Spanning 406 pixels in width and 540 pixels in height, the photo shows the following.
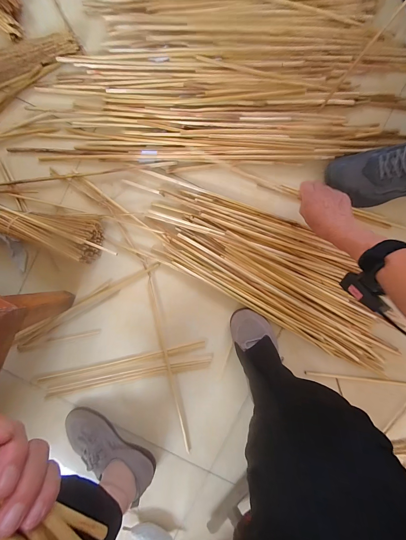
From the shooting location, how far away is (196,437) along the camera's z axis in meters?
0.597

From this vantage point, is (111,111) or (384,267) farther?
(111,111)

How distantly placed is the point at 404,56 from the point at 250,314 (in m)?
0.690

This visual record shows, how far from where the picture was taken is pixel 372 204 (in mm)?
549

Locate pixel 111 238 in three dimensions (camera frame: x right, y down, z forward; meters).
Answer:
(-0.220, -0.075, 0.595)

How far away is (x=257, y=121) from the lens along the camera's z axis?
557mm

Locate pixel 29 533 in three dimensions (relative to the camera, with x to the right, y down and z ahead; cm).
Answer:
(-11.8, 18.0, 16.9)

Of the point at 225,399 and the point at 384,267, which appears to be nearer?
the point at 384,267

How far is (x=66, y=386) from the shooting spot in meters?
0.607

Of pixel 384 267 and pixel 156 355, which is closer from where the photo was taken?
pixel 384 267

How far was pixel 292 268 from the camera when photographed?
22.29 inches

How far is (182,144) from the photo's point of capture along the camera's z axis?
561mm

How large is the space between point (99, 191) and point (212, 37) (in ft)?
1.390

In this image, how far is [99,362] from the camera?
617 millimetres

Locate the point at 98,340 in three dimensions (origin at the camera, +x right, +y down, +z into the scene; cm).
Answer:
(-25.9, 17.5, 61.5)

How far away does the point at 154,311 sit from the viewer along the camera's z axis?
1.937 ft

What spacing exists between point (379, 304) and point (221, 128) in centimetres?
46.3

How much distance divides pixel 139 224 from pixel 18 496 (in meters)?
0.499

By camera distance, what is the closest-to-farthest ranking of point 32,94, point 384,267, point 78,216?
1. point 384,267
2. point 78,216
3. point 32,94

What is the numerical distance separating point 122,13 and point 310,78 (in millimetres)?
448

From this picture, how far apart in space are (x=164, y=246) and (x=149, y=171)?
0.180 metres

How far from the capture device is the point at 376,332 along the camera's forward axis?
0.570 meters

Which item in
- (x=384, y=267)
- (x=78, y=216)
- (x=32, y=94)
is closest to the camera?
(x=384, y=267)
